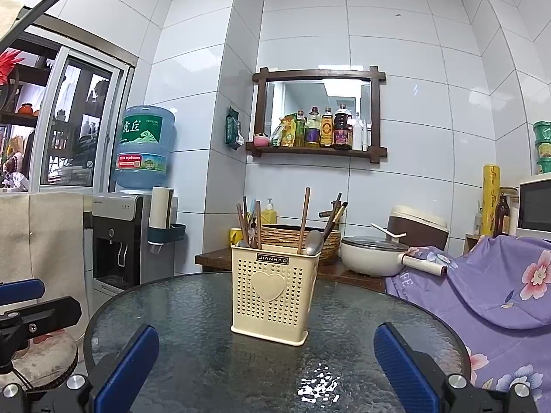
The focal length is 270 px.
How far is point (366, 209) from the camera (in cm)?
134.8
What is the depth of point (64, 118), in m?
0.895
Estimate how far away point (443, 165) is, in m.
1.170
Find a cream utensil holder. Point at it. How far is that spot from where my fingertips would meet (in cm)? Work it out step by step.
Where the fingertips would meet: at (266, 320), depth ≈ 12.9 cm
Cream utensil holder: at (273, 279), depth ≈ 43.1 cm
Forward = object depth − fingertip depth = 43.1 − 12.9 = 30.2 cm
Right of the fingertips ≈ 1.3 cm
Down from the fingertips ≈ 1.6 cm
Straight-line distance = √(forward² + right² + down²) = √(30.2² + 1.3² + 1.6²) = 30.3 cm
